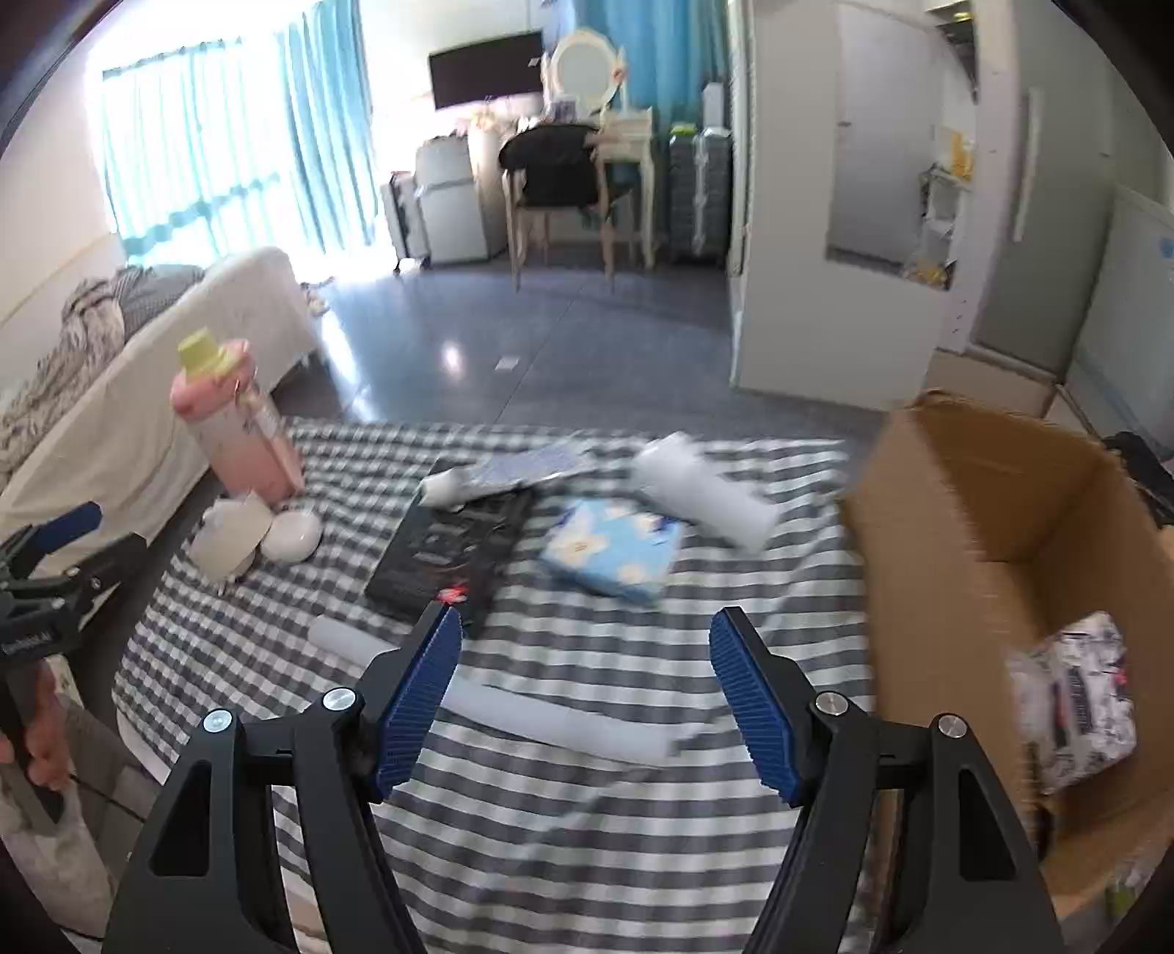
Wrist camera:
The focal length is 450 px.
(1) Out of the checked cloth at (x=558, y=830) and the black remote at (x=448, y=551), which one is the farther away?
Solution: black remote
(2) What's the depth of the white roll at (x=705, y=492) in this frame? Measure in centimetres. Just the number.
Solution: 27.3
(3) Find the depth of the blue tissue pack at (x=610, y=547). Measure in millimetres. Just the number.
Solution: 264
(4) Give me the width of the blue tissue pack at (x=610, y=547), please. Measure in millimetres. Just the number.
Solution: 75
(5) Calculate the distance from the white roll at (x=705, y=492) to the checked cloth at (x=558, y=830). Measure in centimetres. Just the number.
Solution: 20.8
